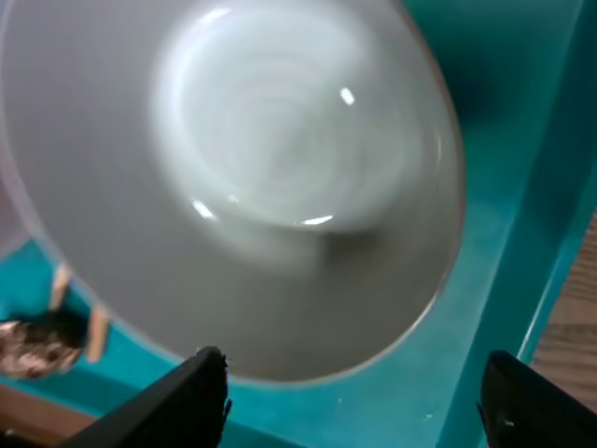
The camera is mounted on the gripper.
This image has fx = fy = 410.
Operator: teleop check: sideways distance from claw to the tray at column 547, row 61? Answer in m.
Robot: 0.052 meters to the right
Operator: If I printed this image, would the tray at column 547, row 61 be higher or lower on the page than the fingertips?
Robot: Higher
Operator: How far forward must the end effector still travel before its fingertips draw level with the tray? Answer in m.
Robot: About 0.044 meters
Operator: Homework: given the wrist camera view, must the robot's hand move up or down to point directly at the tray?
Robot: Up
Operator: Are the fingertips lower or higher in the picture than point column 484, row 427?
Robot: Higher
